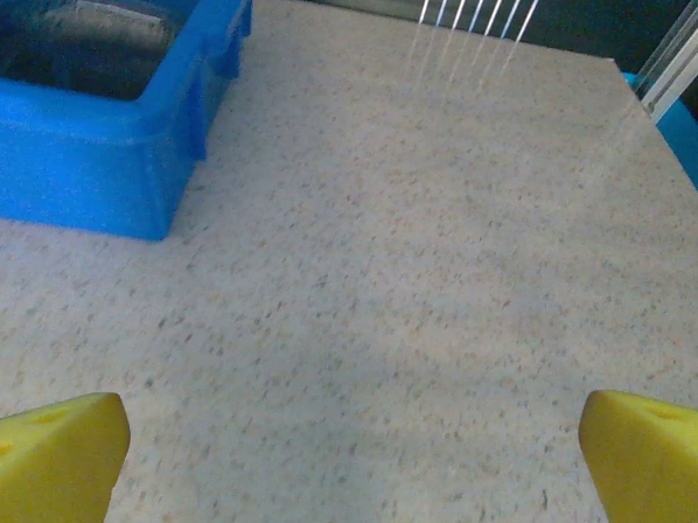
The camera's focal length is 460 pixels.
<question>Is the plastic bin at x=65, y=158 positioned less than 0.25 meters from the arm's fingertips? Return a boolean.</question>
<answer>true</answer>
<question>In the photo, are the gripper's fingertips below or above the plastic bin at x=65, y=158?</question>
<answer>below</answer>
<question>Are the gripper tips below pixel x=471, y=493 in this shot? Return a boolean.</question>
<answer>false</answer>
